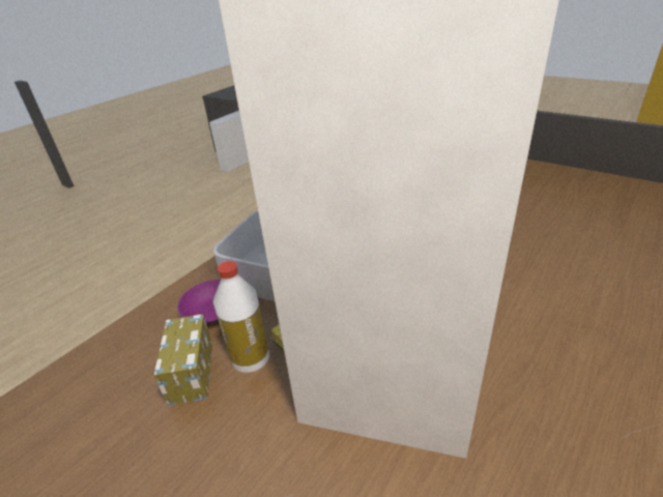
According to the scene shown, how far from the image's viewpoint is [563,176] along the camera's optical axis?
1.29m

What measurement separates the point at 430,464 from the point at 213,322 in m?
0.46

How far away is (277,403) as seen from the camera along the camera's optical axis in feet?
2.32

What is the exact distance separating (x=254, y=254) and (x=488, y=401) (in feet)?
2.03

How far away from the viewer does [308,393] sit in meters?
0.62

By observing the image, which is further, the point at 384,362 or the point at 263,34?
the point at 384,362

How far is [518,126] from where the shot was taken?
0.34 meters

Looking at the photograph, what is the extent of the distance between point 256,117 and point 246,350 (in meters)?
0.45

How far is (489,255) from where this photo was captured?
0.41 metres

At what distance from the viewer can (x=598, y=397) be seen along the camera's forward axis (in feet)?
2.22

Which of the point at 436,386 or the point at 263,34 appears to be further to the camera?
the point at 436,386

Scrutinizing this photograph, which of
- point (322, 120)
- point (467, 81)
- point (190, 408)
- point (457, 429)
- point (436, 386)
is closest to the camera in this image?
point (467, 81)

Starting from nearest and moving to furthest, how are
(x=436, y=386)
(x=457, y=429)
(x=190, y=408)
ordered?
1. (x=436, y=386)
2. (x=457, y=429)
3. (x=190, y=408)

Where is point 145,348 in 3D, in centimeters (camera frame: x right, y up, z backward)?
(-35.5, -19.1, -82.7)

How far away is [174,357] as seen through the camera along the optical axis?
2.290ft

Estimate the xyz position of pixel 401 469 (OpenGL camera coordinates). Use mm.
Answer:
(97, -308, -604)

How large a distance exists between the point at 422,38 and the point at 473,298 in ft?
0.84

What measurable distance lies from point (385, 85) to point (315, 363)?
0.37 m

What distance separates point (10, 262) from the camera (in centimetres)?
222.7

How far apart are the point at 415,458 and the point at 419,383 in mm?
145

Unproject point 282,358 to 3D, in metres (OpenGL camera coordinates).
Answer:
(-0.089, -0.199, -0.783)

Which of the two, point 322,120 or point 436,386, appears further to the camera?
point 436,386

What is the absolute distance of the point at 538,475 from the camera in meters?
0.58
